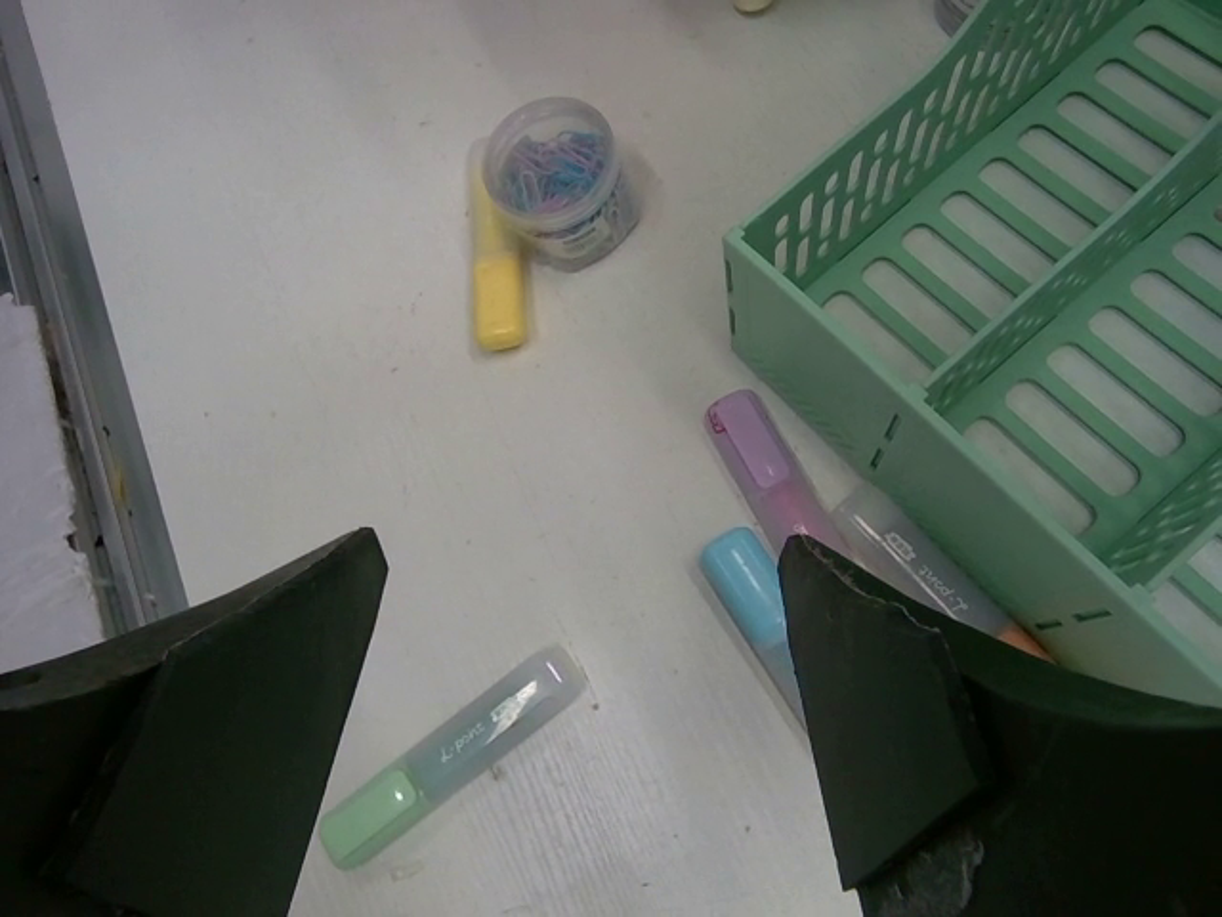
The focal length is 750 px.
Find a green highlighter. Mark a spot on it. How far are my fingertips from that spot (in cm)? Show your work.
Where the fingertips would meet: pixel (579, 553), depth ≈ 14.9 cm
Green highlighter: pixel (506, 715), depth ≈ 29.5 cm
Forward = object depth - fingertip depth = 29.5 - 14.9 = 14.6 cm
Right of the fingertips ≈ -3.5 cm
Down from the fingertips ≈ 8.0 cm
Straight-line distance = √(forward² + right² + down²) = √(14.6² + (-3.5)² + 8.0²) = 17.0 cm
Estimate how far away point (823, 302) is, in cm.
32.7
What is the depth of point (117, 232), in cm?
42.3
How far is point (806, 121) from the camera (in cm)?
35.8
